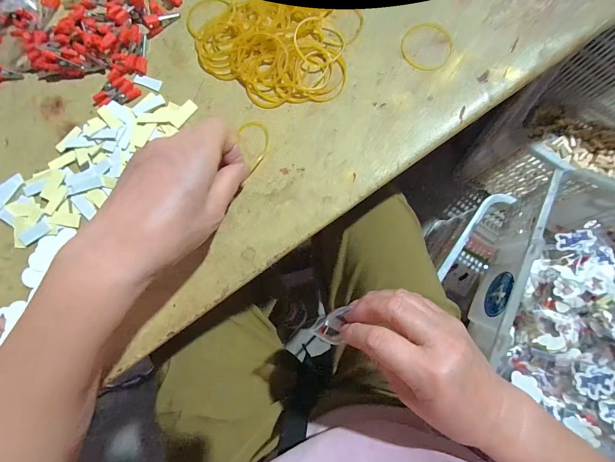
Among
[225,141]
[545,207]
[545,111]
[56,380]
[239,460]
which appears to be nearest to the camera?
[56,380]

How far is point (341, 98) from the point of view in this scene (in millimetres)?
285

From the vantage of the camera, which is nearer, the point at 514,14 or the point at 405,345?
the point at 405,345

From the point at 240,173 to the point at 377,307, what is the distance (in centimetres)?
15.1

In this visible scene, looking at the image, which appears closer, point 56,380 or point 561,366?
point 56,380

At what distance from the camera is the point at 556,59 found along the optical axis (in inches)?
10.73

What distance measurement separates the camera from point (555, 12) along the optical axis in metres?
0.277

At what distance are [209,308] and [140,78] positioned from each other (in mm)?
231

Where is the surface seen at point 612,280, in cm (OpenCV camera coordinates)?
(55.2, 9.1, 55.0)

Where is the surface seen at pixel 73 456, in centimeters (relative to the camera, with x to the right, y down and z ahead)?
(-16.9, 16.3, 21.9)

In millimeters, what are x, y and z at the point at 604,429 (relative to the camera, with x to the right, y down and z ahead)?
(538, 358, 550)

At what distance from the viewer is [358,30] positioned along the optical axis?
29.0cm

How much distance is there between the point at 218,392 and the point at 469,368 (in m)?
0.287

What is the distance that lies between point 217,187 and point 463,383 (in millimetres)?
216

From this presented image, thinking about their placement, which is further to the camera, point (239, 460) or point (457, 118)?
point (239, 460)

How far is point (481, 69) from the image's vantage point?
277 millimetres

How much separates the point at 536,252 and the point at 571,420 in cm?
35.2

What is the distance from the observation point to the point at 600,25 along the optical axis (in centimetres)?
27.0

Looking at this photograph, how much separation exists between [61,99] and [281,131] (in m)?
0.221

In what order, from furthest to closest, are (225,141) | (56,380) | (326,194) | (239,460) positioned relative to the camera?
(239,460), (326,194), (225,141), (56,380)

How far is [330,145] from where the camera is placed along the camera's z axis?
279 mm

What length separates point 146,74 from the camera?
11.65 inches

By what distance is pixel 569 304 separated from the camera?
559 mm
